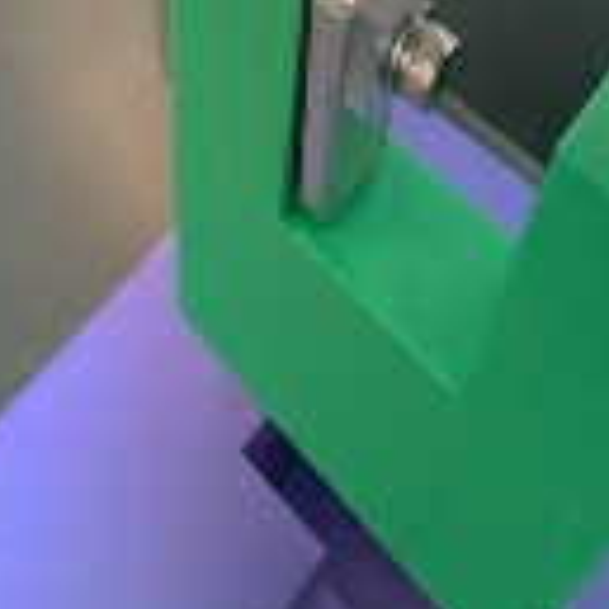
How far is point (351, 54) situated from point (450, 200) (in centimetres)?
4.6

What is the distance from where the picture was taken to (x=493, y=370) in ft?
0.410

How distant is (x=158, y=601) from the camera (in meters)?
0.210

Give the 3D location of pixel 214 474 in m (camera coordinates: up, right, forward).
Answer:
(-0.039, -0.028, 0.228)

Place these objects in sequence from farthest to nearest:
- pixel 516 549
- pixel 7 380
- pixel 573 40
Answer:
pixel 573 40, pixel 7 380, pixel 516 549

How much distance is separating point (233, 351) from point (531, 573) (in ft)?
0.258

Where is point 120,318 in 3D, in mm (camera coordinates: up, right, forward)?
(-4, -63, 249)

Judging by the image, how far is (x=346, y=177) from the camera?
0.143m

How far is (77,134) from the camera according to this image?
35.3cm

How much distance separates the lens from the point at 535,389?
0.121 m

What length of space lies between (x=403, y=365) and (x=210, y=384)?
0.363 ft

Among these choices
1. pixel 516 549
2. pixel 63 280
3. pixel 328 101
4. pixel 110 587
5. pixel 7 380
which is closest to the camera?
pixel 328 101

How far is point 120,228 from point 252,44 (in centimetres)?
21.7

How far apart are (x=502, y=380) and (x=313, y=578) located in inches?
4.59

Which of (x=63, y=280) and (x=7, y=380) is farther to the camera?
(x=63, y=280)

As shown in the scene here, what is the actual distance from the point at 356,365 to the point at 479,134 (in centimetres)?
22.8

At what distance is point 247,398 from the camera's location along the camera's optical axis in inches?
9.42

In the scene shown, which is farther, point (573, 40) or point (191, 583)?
point (573, 40)

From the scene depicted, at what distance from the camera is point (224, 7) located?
0.418 ft

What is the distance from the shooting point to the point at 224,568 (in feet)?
0.708

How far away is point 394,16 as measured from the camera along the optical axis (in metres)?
0.109

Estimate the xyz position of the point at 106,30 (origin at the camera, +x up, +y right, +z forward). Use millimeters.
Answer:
(111, -107, 385)
